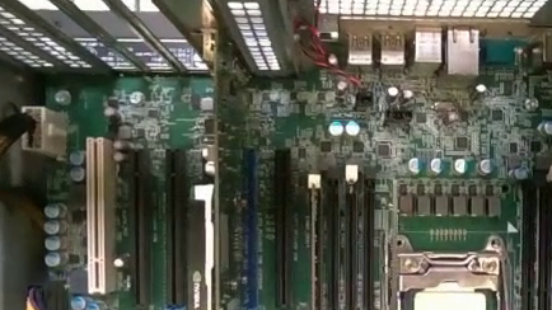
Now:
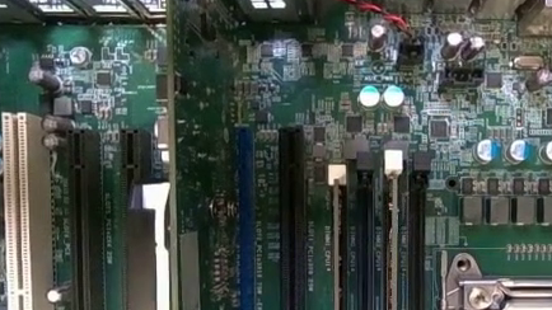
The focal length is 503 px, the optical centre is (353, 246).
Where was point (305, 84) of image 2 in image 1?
[292, 119]
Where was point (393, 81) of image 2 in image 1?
[353, 118]
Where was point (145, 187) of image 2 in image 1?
[196, 187]
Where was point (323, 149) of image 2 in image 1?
[305, 163]
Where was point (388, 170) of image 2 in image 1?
[348, 178]
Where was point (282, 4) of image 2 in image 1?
[278, 67]
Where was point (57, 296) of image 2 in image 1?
[121, 263]
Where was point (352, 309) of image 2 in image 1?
[324, 273]
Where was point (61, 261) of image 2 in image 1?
[121, 239]
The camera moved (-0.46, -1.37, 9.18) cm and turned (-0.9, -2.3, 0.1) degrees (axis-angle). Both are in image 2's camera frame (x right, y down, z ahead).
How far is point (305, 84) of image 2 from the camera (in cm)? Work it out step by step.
Match in image 1: (292, 119)
Lens distortion: small
With the camera's turn undone = (292, 119) rotated by (0.9, 2.3, -0.1) degrees = (312, 111)
Shift in y = 111 − 84 = 27 px
Pixels from centre = 111 − 246 = -135 px
Depth = (focal length × move down − pixels from centre × move ahead) ÷ shift = (503 × (-1.37) − (-135) × 9.18) ÷ 27 = (-689.11 − (-1239.3)) ÷ 27 = 550.19 ÷ 27 = 20.4 cm
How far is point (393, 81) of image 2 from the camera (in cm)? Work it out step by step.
Match in image 1: (353, 118)
Lens distortion: small
With the camera's turn undone = (353, 118) rotated by (0.9, 2.3, -0.1) degrees = (373, 109)
Shift in y = 109 − 81 = 28 px
Pixels from centre = 109 − 246 = -137 px
Depth = (focal length × move down − pixels from centre × move ahead) ÷ shift = (503 × (-1.37) − (-137) × 9.18) ÷ 28 = (-689.11 − (-1257.66)) ÷ 28 = 568.55 ÷ 28 = 20.3 cm
